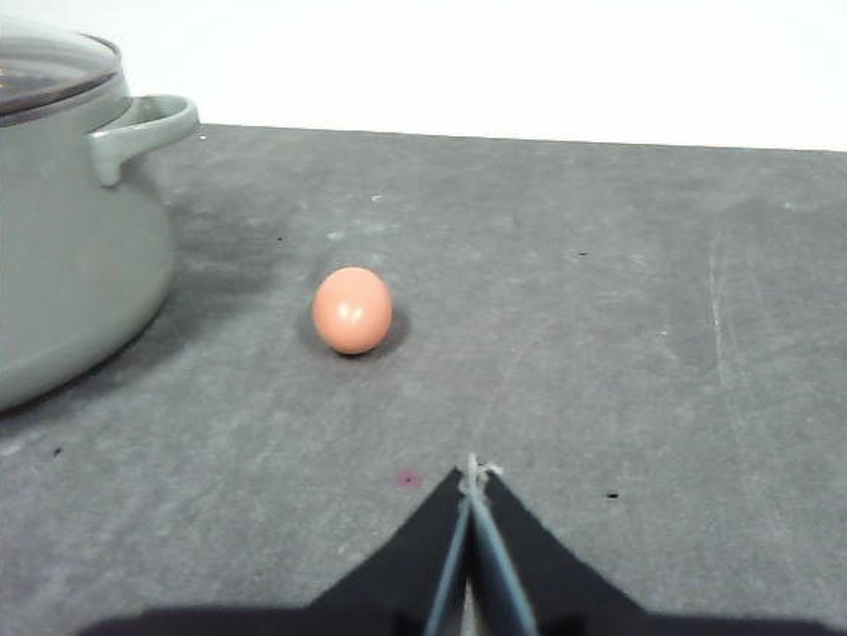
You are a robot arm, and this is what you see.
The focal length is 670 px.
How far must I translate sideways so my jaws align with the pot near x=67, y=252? The left-right offset of the pot with respect to the end effector is 18.0 centimeters left.
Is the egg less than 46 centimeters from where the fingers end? Yes.
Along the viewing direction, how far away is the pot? Measured from the camera, the pot is 29.5 centimeters away.
